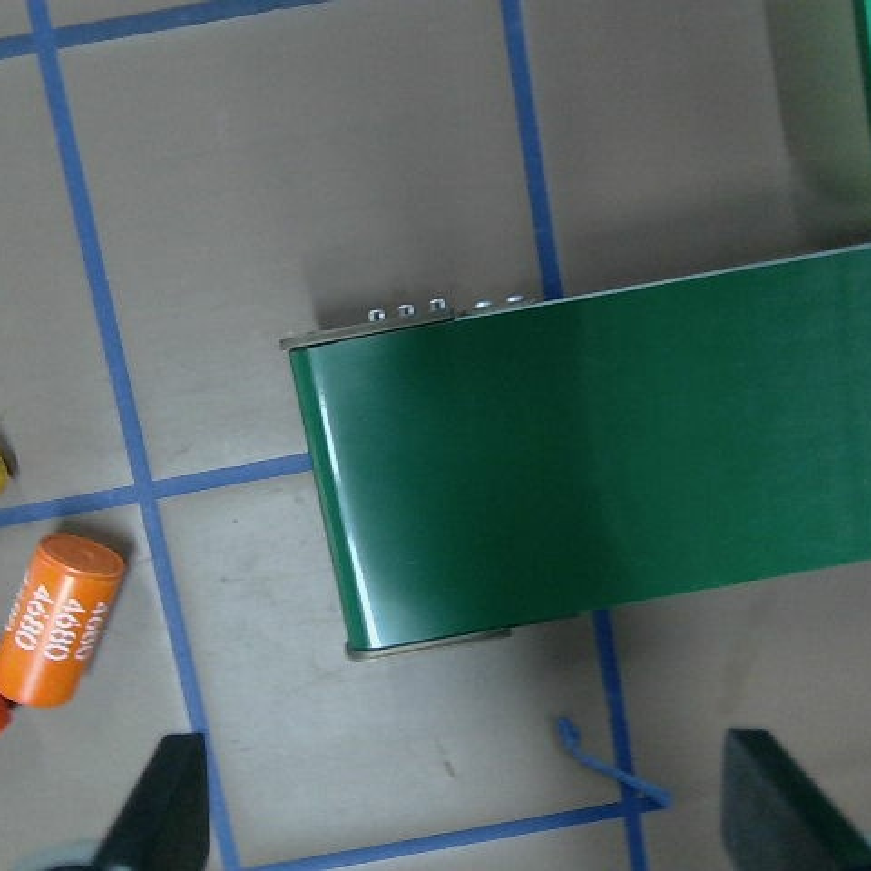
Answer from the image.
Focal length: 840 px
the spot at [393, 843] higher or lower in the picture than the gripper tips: lower
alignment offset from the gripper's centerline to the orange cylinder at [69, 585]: 18 cm to the left, 4 cm down
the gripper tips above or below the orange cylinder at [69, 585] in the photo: below
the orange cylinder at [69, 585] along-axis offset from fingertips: 26 cm
